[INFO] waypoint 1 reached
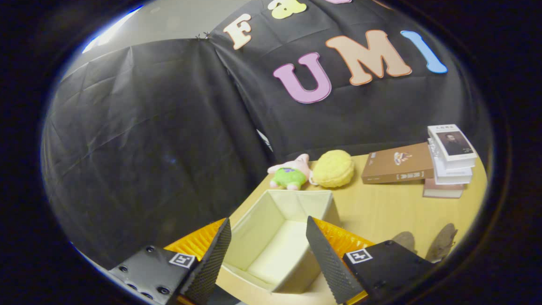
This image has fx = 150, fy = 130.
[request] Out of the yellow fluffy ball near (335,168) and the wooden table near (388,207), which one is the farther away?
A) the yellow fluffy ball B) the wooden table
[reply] A
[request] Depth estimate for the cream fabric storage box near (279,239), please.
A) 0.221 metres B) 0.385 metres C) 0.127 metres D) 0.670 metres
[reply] B
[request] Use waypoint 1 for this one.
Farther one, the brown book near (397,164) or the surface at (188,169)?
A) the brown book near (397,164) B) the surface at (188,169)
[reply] B
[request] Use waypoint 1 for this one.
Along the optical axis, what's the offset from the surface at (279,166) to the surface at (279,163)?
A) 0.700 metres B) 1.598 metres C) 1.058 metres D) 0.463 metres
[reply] D
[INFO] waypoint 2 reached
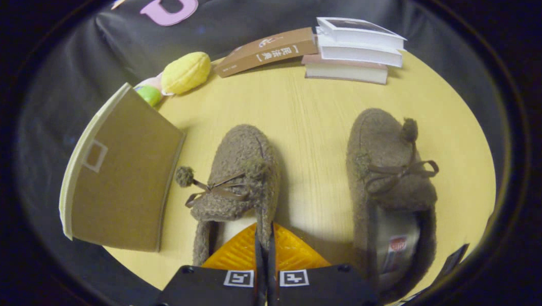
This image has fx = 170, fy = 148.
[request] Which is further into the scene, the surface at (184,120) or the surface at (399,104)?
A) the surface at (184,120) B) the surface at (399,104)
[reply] A
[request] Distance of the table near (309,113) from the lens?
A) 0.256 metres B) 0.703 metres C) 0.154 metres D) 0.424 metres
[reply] A
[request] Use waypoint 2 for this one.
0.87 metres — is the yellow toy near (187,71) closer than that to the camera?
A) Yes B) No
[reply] A
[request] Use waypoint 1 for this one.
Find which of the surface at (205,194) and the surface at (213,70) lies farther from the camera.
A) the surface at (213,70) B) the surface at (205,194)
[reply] A
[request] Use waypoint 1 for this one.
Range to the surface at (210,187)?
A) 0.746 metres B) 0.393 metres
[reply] A
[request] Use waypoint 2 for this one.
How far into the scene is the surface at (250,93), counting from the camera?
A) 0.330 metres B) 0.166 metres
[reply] A
